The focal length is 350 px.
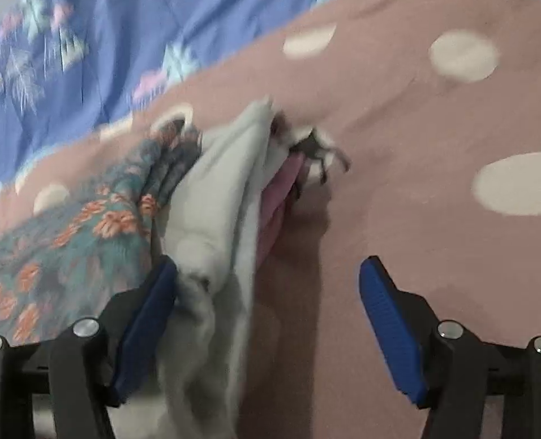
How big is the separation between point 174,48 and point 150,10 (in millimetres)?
118

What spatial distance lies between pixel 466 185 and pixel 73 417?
197 mm

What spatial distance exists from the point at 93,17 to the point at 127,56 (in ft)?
0.47

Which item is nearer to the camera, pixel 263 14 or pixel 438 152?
pixel 438 152

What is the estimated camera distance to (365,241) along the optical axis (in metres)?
0.17

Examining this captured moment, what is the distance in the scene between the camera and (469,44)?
0.27 m

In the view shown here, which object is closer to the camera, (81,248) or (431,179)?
(81,248)

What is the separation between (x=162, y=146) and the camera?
181 mm

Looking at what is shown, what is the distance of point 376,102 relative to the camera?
0.877ft

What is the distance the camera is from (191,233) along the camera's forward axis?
12.9 centimetres

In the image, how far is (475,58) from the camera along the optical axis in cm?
25.5

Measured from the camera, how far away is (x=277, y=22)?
614mm

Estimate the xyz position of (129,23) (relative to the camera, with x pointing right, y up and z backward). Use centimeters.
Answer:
(-32.2, 43.2, -64.5)

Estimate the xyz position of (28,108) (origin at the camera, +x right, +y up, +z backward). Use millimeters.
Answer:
(-605, 253, -677)

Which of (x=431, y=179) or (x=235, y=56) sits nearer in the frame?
(x=431, y=179)

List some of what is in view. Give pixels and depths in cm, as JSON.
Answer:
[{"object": "grey garment", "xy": [215, 220], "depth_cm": 13.1}]

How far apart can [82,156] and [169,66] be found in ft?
1.13

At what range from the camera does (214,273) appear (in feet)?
0.36
